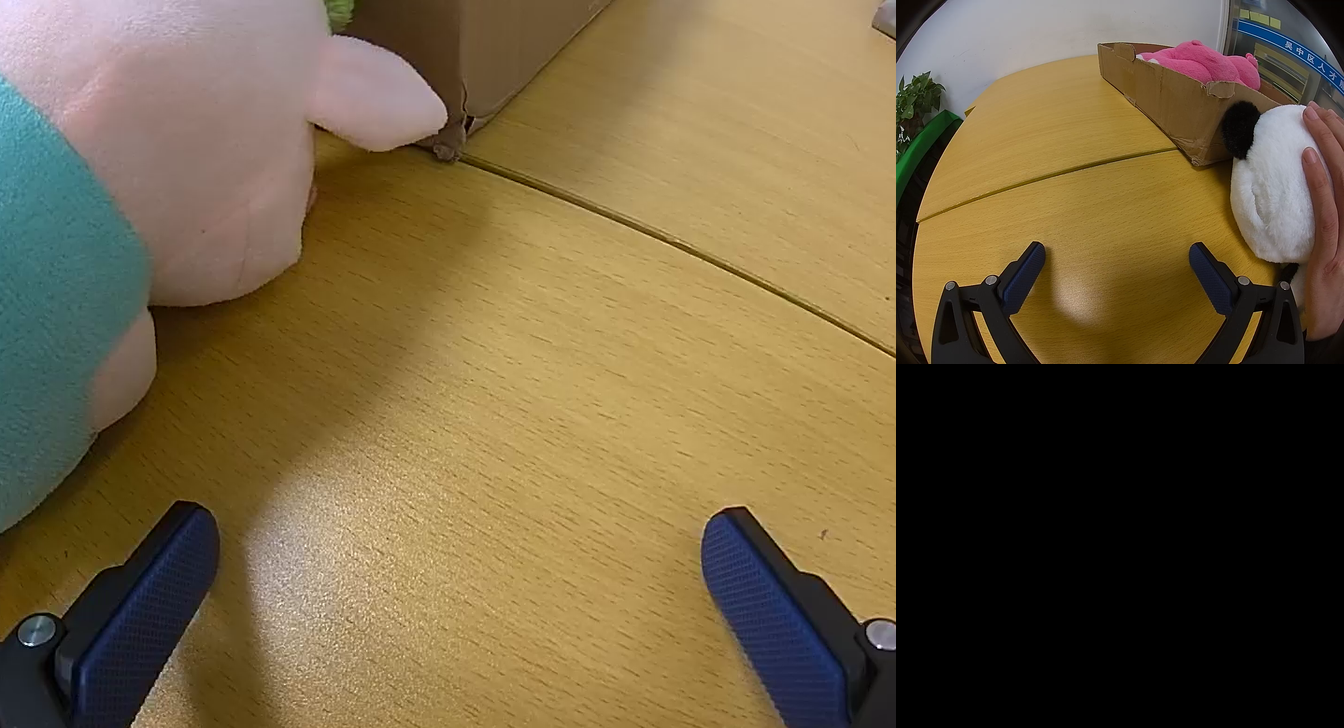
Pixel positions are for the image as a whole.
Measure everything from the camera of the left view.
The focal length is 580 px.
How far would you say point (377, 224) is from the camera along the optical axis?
16.5 centimetres

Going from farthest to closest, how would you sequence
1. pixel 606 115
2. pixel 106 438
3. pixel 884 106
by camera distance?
pixel 884 106, pixel 606 115, pixel 106 438

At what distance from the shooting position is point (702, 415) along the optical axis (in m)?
0.127

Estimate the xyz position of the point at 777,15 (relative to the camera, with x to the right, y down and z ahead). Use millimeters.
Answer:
(221, -232, 287)

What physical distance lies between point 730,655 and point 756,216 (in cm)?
13.6

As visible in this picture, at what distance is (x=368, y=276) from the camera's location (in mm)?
153

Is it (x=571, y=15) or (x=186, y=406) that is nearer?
(x=186, y=406)

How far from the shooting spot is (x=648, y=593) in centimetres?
10.6

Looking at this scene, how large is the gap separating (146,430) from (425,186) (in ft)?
0.357

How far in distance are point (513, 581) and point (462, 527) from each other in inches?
0.61

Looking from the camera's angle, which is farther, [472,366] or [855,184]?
[855,184]

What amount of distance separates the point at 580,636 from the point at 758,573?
3.7 centimetres

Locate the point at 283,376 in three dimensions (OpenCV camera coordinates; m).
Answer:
(-0.040, 0.003, 0.136)

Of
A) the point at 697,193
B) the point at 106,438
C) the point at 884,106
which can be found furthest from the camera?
the point at 884,106

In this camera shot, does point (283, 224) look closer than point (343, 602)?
No

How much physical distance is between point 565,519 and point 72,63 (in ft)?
0.426

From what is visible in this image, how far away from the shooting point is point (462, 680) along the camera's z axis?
98 mm

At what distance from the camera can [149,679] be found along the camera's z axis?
0.245 ft

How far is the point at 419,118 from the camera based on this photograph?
13.8 cm

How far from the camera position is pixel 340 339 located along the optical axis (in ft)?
0.466

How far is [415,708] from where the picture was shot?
9.5cm

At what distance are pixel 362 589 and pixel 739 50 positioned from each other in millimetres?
303

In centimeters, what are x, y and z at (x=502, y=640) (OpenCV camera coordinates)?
(1.0, 5.4, 10.2)
